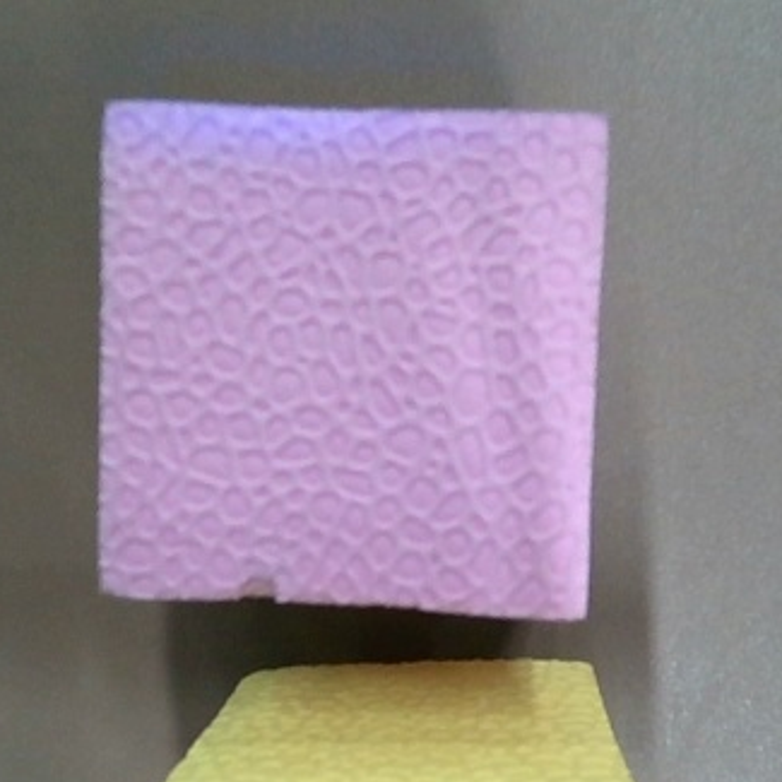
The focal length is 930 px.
To grasp the pink block @ <347, 340>, what opening width is needed (inches)? Reply in plain English.
Answer: Width-wise, the pink block @ <347, 340> comes in at 2.3 inches.
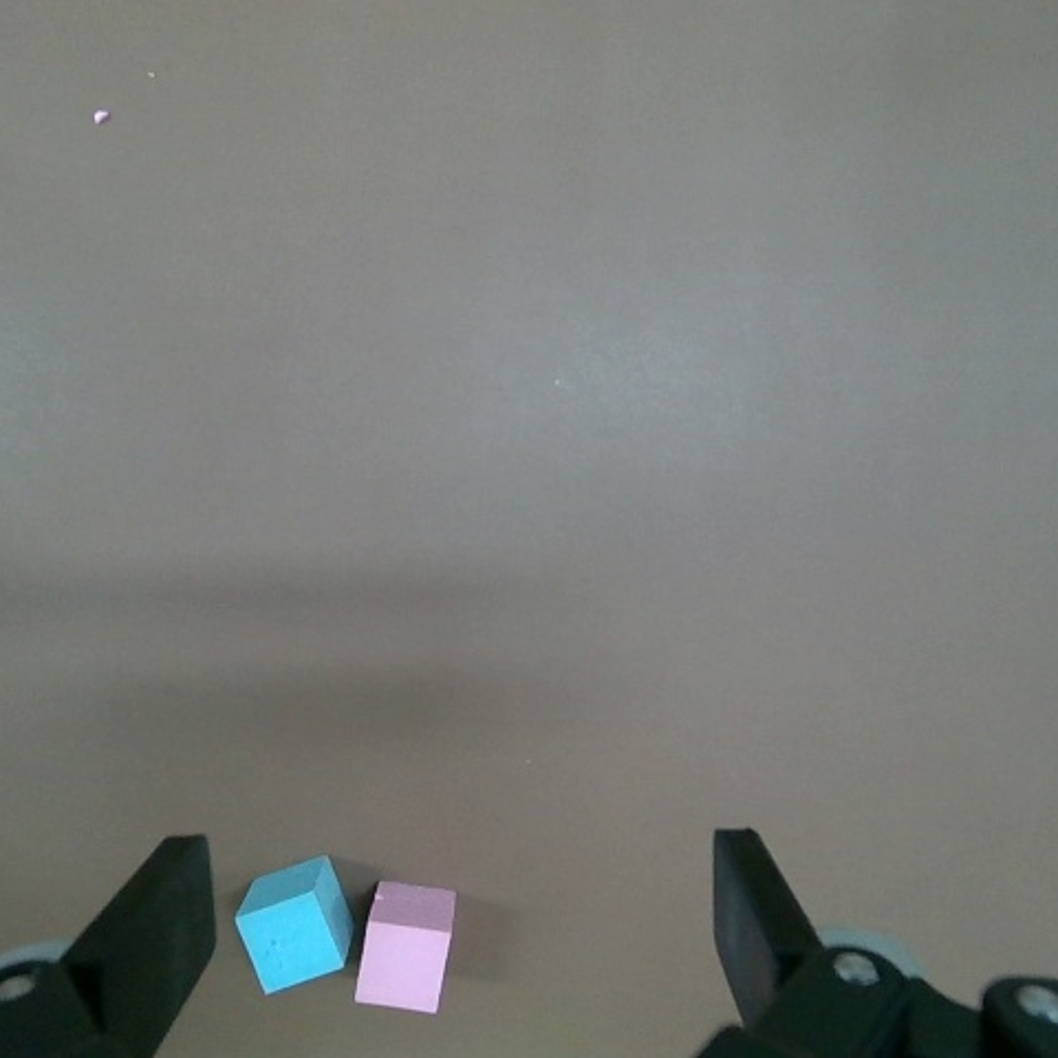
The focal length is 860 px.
To grasp the blue block @ <292, 920>, what opening width is needed (inches)? Reply in plain English.
Answer: Width-wise, the blue block @ <292, 920> comes in at 3.0 inches.
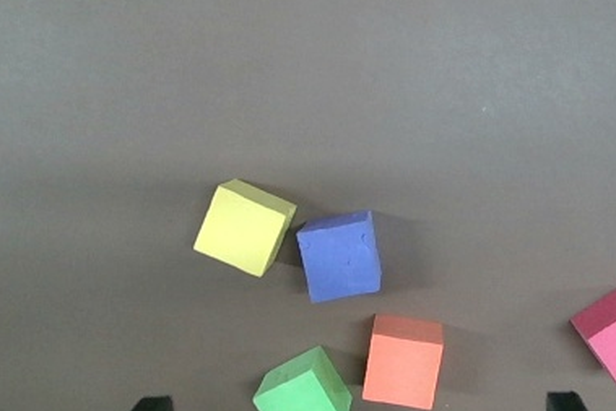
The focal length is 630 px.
To grasp the orange block @ <405, 358>, what opening width is needed (inches)? Reply in plain English.
Answer: Width-wise, the orange block @ <405, 358> comes in at 2.3 inches.
